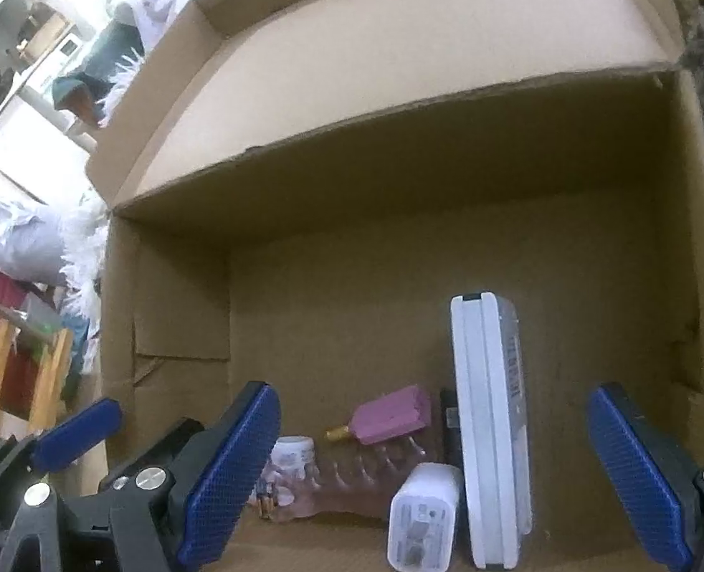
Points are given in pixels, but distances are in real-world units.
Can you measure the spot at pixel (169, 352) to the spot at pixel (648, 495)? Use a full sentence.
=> The spot at pixel (169, 352) and the spot at pixel (648, 495) are 25.9 cm apart.
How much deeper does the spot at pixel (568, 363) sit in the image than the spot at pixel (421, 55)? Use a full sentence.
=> The distance from the camera to the spot at pixel (568, 363) minus the distance to the spot at pixel (421, 55) comes out to 4.2 cm.
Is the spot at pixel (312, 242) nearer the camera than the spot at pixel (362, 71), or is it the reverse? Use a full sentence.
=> Between the spot at pixel (312, 242) and the spot at pixel (362, 71), the lens is nearest to the spot at pixel (362, 71).
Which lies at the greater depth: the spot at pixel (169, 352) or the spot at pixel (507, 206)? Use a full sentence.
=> Between the spot at pixel (169, 352) and the spot at pixel (507, 206), the greater distance from the camera belongs to the spot at pixel (169, 352).
